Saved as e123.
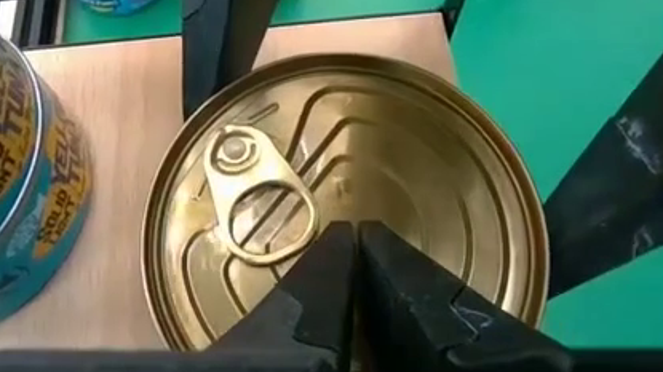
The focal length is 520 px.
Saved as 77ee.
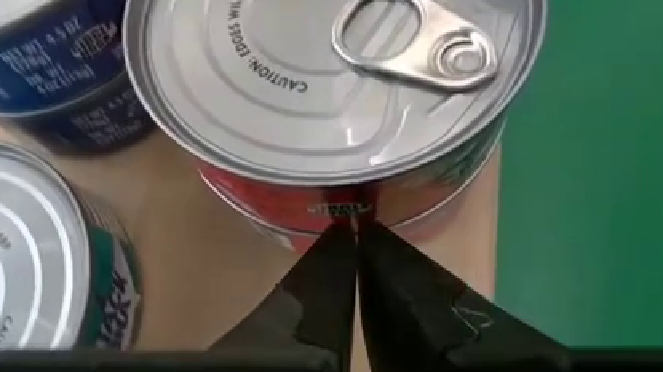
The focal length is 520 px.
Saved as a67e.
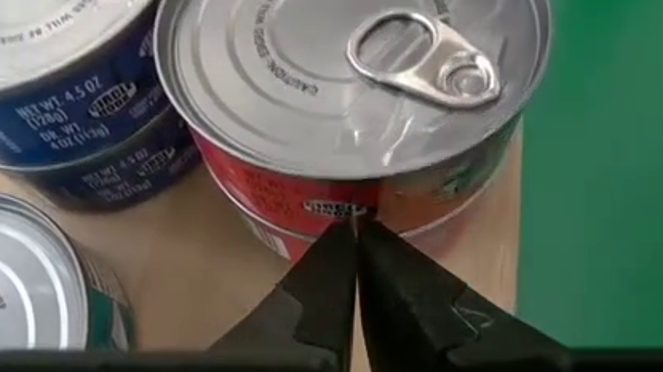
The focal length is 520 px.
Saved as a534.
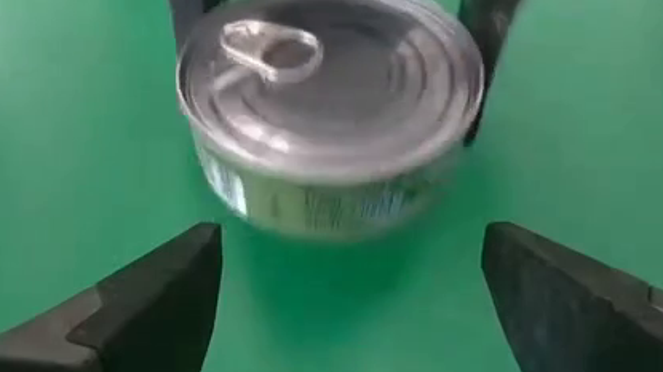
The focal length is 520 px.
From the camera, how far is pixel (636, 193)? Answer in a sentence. The depth of pixel (636, 193) is 216 mm.
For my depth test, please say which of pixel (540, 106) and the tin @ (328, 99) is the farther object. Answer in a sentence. Of pixel (540, 106) and the tin @ (328, 99), the one with the larger depth is pixel (540, 106).
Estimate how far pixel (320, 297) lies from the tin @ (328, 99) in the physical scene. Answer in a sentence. The straight-line distance between the tin @ (328, 99) and pixel (320, 297) is 85 mm.
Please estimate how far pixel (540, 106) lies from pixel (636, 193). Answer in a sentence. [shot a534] As the crow flies, pixel (540, 106) to pixel (636, 193) is 55 mm.
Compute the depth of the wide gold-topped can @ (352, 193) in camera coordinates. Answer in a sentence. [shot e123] The wide gold-topped can @ (352, 193) has a depth from the camera of 115 mm.
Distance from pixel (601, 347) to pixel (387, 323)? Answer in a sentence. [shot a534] As the crow flies, pixel (387, 323) to pixel (601, 347) is 118 mm.
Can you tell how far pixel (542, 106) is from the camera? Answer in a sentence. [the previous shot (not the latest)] Pixel (542, 106) has a depth from the camera of 344 mm.
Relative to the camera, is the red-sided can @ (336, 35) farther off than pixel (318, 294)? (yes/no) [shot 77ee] Yes
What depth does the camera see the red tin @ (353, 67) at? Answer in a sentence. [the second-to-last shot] The z-distance from the camera to the red tin @ (353, 67) is 107 mm.
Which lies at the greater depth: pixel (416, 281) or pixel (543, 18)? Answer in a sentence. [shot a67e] Given pixel (416, 281) and pixel (543, 18), the farther one from the lens is pixel (543, 18).
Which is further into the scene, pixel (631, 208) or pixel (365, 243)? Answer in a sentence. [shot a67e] Between pixel (631, 208) and pixel (365, 243), the one lying at greater depth is pixel (631, 208).
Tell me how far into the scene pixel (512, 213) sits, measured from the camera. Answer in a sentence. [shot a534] The z-distance from the camera to pixel (512, 213) is 211 mm.
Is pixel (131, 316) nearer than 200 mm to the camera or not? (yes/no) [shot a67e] Yes
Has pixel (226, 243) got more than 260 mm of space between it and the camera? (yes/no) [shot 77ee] No
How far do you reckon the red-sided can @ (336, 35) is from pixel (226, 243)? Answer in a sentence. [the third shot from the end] The 3D distance between the red-sided can @ (336, 35) and pixel (226, 243) comes to 77 mm.
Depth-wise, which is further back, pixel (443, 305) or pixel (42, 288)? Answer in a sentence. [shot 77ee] Depth comparison of pixel (443, 305) and pixel (42, 288): the farther is pixel (42, 288).
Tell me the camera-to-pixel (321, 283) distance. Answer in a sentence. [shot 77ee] Pixel (321, 283) sits 76 mm from the camera.
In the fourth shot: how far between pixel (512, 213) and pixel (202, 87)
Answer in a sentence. Between pixel (512, 213) and pixel (202, 87), the distance is 136 mm.
